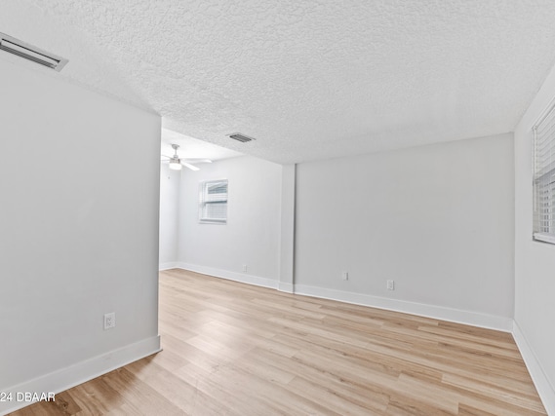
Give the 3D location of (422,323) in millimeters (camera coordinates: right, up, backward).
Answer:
(1695, -1349, -3128)

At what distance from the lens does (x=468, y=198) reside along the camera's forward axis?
3.17m

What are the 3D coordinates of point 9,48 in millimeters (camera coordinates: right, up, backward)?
(-1542, 923, -1652)

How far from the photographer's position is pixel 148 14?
4.40 ft

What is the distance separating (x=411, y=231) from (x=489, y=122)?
150 centimetres

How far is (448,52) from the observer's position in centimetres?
155

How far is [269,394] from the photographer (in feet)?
6.24

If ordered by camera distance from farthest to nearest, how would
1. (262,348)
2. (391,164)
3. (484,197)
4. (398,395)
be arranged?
(391,164) > (484,197) > (262,348) > (398,395)

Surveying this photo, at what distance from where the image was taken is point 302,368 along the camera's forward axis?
7.27ft

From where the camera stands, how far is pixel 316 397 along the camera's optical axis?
1852 millimetres

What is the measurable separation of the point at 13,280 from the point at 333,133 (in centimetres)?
295

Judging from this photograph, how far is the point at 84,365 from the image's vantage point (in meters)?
2.08

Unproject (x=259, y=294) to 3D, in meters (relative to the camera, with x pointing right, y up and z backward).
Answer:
(-0.27, -1.40, -4.45)

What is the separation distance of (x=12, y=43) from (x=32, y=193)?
0.89m

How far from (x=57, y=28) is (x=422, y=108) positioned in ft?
8.44

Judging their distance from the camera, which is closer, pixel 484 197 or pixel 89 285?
pixel 89 285

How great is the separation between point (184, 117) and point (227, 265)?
3.54m

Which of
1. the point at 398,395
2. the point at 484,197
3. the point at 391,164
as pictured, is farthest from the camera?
the point at 391,164

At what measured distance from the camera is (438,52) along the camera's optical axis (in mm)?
1549

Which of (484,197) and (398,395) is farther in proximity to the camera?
(484,197)

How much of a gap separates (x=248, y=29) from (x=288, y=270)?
3.77 metres

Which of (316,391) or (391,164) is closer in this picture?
(316,391)

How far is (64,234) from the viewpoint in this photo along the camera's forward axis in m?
2.03
